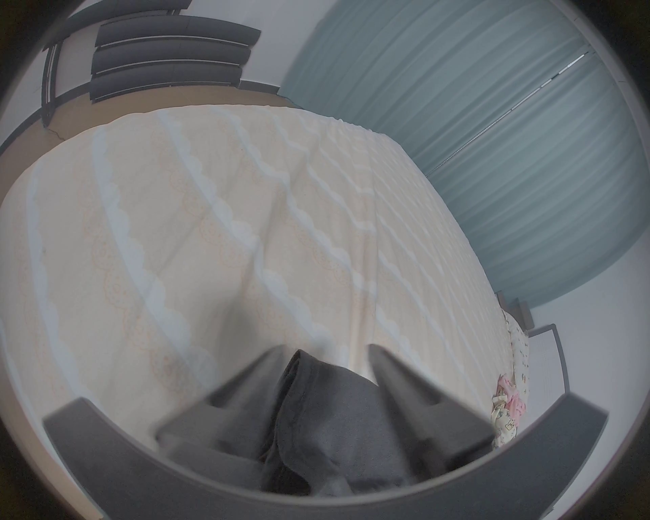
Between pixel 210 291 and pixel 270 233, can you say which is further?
pixel 270 233

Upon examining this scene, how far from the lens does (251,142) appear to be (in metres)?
0.181

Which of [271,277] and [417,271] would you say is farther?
[417,271]

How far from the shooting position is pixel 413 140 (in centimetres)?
107.8

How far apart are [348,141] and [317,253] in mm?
350

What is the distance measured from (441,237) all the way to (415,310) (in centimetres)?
37.5

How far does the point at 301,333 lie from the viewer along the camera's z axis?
12.5cm

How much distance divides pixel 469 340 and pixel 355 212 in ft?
1.288

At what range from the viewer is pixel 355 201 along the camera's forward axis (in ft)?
0.847

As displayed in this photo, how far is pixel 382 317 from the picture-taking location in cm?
18.1

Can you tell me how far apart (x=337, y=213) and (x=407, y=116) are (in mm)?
1410

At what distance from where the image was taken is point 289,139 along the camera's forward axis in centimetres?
22.6

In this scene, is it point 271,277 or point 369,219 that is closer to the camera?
point 271,277

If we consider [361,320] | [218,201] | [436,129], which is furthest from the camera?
[436,129]

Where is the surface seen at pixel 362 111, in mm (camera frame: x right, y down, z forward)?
(315, -1207, 1144)

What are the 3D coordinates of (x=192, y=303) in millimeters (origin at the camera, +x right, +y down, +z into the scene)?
(-81, 27, 92)

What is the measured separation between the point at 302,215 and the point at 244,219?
64mm

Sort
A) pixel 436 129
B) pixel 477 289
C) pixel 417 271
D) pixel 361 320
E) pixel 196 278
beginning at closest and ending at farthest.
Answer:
pixel 196 278, pixel 361 320, pixel 417 271, pixel 477 289, pixel 436 129

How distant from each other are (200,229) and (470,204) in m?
1.612

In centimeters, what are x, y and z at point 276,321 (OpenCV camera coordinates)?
(-3.4, 4.4, 11.9)

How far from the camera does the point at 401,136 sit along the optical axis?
110.9 cm

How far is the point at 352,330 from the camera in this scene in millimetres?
150

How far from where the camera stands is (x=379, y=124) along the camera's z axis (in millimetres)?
1143
